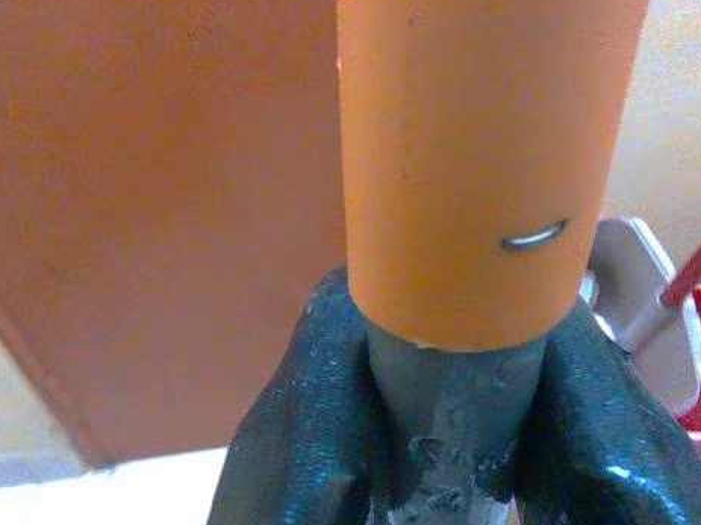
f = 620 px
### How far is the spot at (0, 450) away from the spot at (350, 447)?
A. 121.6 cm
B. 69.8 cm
A

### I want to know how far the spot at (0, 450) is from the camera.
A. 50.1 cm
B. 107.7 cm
B

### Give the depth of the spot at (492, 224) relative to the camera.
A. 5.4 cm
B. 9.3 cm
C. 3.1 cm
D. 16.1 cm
A

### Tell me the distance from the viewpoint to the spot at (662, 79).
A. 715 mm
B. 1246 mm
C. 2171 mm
A

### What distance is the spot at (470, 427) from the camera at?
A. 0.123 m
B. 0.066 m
B

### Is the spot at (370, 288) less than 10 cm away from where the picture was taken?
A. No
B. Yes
B

